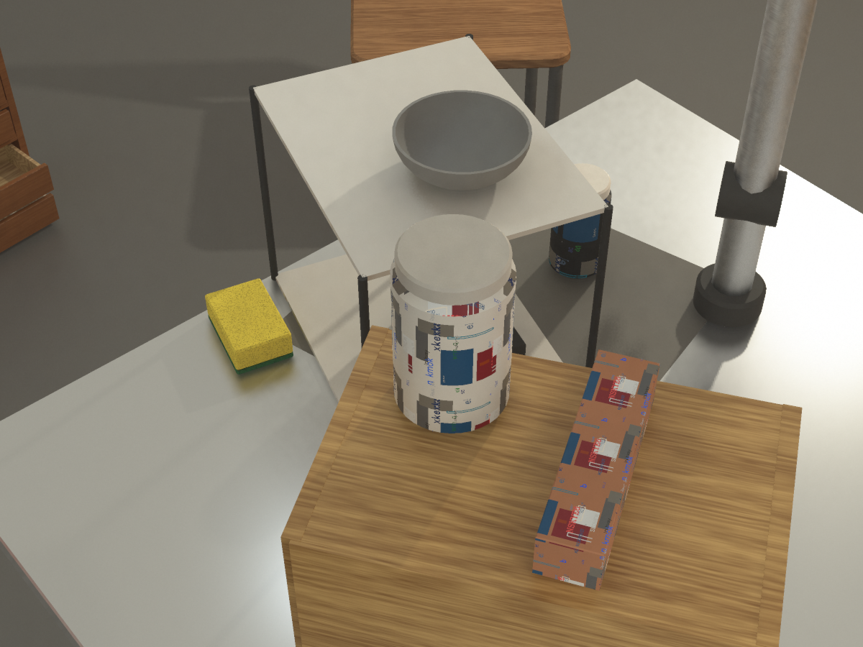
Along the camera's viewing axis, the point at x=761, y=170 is 131.2 centimetres out.
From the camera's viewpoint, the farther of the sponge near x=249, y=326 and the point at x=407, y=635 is the sponge near x=249, y=326.
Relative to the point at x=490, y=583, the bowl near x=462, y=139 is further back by 38.1 centimetres.
